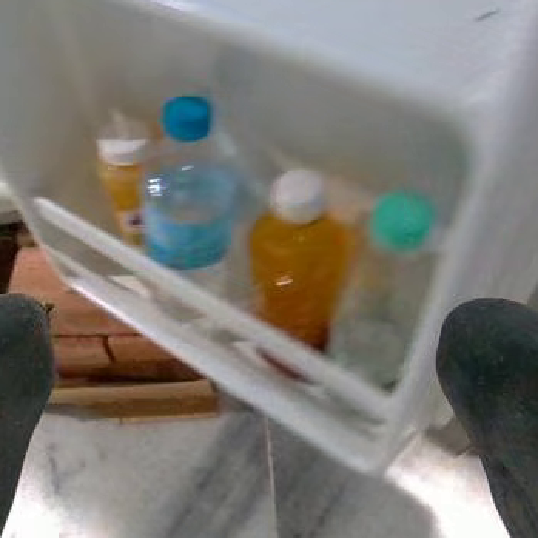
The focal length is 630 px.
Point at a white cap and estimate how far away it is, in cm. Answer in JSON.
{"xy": [298, 196], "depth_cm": 35.9}
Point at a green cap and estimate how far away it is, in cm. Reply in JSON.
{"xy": [403, 219], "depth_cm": 32.4}
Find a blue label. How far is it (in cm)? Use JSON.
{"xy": [187, 241], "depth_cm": 42.4}
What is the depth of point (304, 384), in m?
0.46
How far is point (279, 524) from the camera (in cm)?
72.6
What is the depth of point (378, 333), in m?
0.39
